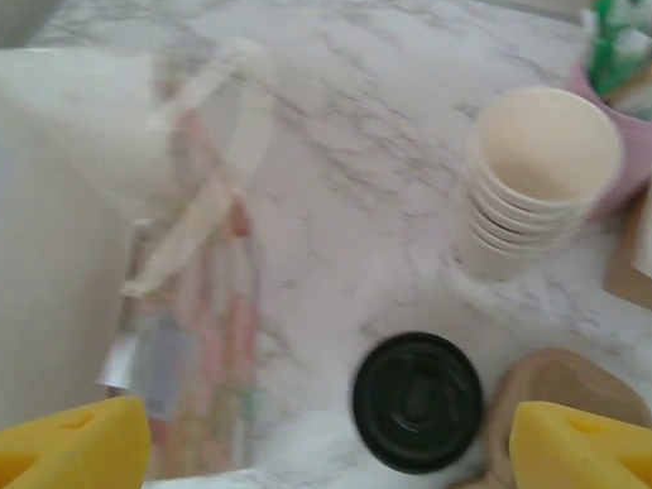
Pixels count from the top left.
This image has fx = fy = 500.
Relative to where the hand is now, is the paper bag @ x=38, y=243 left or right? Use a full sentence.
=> To reach the paper bag @ x=38, y=243, the hand has to go left.
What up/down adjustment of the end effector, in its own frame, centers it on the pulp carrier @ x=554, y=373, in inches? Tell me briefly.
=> It's 7.1 inches down in the gripper's frame.
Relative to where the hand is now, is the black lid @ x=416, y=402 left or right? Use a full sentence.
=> To reach the black lid @ x=416, y=402, the hand has to go right.
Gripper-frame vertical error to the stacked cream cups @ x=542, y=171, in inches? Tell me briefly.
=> The gripper should go 1.2 inches down.
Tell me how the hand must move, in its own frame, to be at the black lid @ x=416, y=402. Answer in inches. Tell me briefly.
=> Shift 2.2 inches right, 6.4 inches down and 6.7 inches forward.
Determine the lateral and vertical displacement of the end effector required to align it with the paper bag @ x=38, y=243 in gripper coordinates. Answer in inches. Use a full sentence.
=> It's 7.8 inches left and 3.2 inches down in the gripper's frame.
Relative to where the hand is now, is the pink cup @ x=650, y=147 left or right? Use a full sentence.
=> To reach the pink cup @ x=650, y=147, the hand has to go right.
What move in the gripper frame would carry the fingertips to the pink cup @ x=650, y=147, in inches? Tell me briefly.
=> Move 9.6 inches right, 1.3 inches down and 11.8 inches forward.
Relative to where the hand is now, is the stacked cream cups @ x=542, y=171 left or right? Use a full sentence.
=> To reach the stacked cream cups @ x=542, y=171, the hand has to go right.
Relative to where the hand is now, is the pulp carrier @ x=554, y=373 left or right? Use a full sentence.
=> To reach the pulp carrier @ x=554, y=373, the hand has to go right.
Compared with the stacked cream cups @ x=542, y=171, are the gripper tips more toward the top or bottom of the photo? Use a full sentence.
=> The gripper tips are nearer the bottom of the photo than the stacked cream cups @ x=542, y=171.
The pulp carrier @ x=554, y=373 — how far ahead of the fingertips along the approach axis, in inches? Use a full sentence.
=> Moving straight along its axis, the tool tip reaches the level of the pulp carrier @ x=554, y=373 after 8.5 inches.
